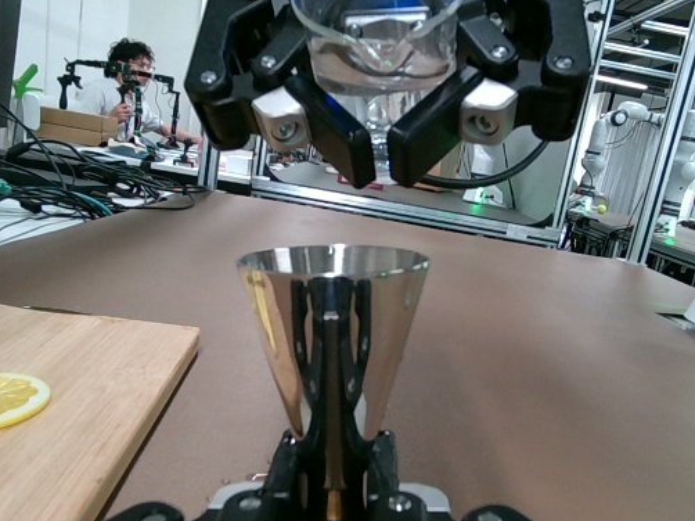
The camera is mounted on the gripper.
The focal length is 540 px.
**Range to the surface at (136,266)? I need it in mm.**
roughly 647 mm

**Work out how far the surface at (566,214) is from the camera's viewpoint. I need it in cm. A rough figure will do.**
roughly 203 cm

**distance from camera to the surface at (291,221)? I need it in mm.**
roughly 1166 mm

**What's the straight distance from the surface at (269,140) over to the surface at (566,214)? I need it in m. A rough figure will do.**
roughly 2.01 m

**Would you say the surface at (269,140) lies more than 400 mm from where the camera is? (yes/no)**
no

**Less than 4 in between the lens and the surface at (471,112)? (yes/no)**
no

